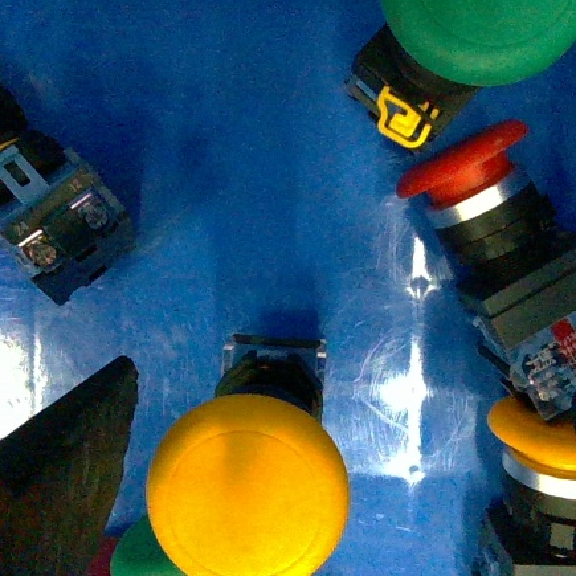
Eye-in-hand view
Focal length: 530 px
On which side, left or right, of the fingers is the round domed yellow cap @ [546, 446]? right
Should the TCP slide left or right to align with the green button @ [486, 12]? right
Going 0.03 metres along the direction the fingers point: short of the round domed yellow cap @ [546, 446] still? no
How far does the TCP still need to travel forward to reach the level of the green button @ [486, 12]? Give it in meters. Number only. 0.021
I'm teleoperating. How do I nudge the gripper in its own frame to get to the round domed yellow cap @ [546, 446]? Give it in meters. right by 0.053, down by 0.038, forward by 0.016
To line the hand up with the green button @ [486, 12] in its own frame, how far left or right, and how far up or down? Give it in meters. right by 0.022, up by 0.062
